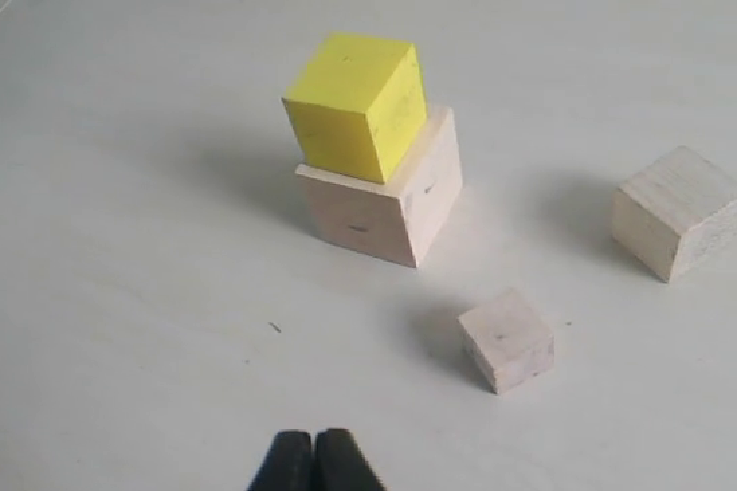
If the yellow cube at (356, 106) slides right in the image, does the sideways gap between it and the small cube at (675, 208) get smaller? Yes.
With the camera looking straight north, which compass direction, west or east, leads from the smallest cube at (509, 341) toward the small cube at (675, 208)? East.
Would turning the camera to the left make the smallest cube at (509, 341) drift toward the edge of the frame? Yes.
